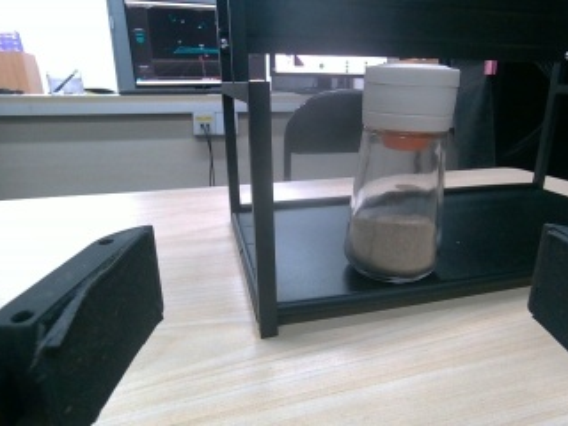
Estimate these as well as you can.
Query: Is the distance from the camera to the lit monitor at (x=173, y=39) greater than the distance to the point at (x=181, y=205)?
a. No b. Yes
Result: b. Yes
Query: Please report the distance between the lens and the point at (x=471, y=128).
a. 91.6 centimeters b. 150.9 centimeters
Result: b. 150.9 centimeters
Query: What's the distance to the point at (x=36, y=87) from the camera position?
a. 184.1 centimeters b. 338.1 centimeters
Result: b. 338.1 centimeters
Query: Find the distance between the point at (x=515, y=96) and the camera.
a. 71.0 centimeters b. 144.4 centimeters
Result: b. 144.4 centimeters
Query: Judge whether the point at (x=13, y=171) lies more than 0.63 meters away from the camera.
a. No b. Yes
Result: b. Yes
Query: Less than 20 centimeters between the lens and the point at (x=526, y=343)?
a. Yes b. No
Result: b. No
